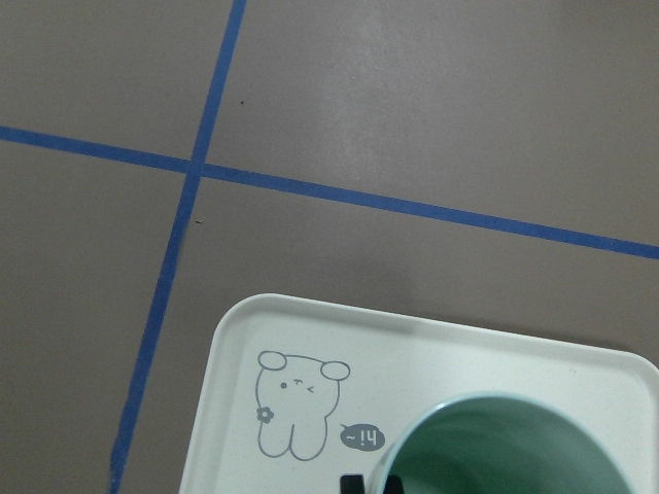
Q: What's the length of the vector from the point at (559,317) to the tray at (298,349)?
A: around 18.6 centimetres
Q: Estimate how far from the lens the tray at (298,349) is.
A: around 31.1 centimetres
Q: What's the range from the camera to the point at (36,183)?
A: around 32.2 centimetres
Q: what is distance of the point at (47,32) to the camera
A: around 34.7 centimetres
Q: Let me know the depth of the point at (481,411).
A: around 17.7 centimetres
